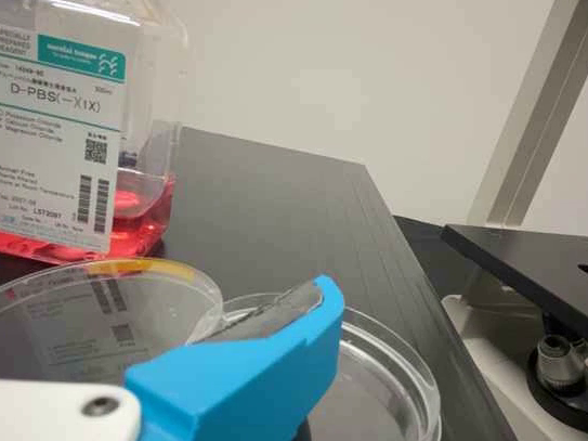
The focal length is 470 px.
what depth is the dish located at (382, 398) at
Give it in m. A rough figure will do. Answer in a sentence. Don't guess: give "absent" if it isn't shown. Looking through the camera, the dish located at (382, 398) is about 0.18 m away.
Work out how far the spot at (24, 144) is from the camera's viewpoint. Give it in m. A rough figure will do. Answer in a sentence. The depth at the spot at (24, 144) is 0.20 m.
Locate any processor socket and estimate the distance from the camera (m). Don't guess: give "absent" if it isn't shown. absent
